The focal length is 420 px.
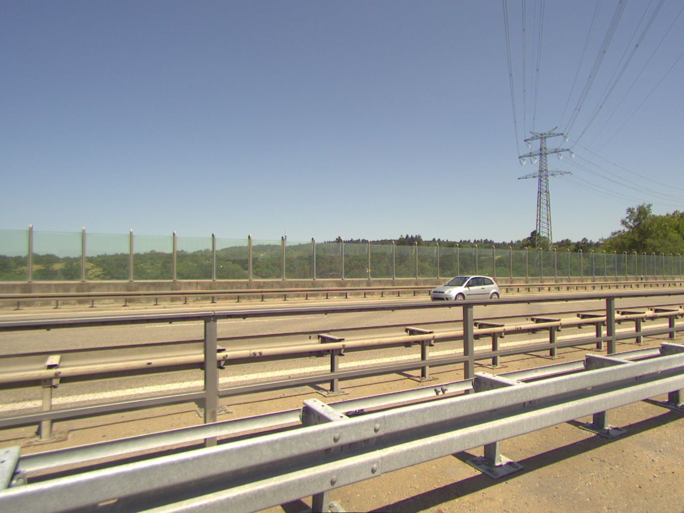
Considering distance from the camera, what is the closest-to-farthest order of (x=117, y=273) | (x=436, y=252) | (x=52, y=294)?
(x=52, y=294), (x=117, y=273), (x=436, y=252)

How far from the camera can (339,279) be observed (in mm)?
26767

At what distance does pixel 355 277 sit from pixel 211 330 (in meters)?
17.0

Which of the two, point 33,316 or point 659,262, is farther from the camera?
point 659,262

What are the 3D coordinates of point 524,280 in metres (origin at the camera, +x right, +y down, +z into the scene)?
(14.84, 1.84, 33.78)

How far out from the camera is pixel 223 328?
11.2 m

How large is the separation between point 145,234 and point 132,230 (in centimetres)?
63

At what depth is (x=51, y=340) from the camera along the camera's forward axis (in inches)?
365

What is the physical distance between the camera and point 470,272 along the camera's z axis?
32.6 metres

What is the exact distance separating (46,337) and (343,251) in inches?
734

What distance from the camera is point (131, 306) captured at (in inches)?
746

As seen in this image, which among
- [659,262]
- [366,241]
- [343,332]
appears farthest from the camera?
[659,262]

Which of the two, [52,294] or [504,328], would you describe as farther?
[52,294]

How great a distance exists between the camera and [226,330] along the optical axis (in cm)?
1085

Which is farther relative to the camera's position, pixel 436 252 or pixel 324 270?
pixel 436 252

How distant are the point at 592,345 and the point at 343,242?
20.3 metres

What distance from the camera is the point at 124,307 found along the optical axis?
741 inches

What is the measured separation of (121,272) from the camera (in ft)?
68.7

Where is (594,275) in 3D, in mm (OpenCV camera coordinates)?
(24818, 1771, 40729)

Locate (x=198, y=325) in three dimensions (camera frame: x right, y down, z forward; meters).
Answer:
(-4.05, 1.86, 11.98)

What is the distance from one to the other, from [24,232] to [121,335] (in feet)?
43.7

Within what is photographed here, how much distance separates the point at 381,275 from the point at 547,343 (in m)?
20.7

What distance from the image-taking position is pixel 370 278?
28.0m
